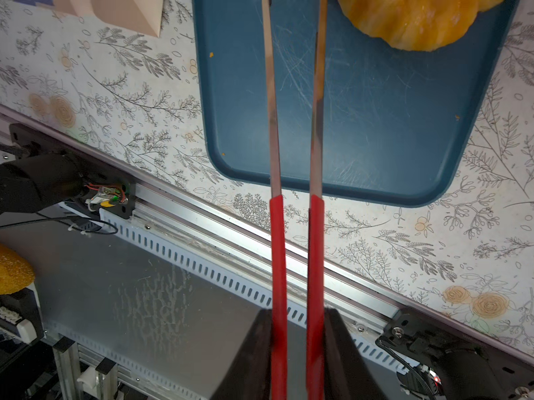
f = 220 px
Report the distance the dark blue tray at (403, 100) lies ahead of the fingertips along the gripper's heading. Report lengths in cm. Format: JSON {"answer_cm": 17.1}
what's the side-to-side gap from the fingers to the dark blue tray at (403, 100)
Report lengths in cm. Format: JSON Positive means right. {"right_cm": 10.4}
